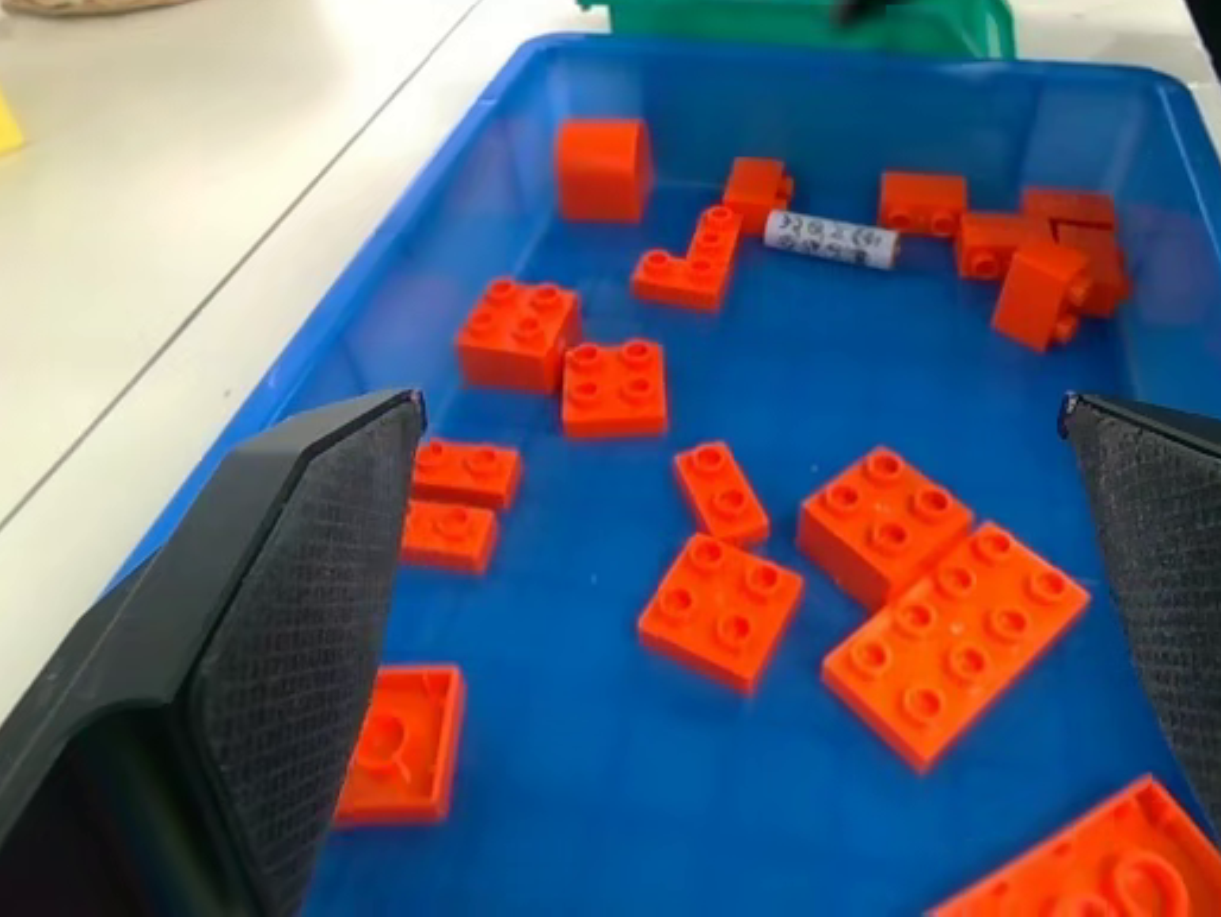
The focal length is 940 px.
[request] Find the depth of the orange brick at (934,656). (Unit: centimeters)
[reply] About 20.7 cm.
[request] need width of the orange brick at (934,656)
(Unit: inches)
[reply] About 1.2 in.
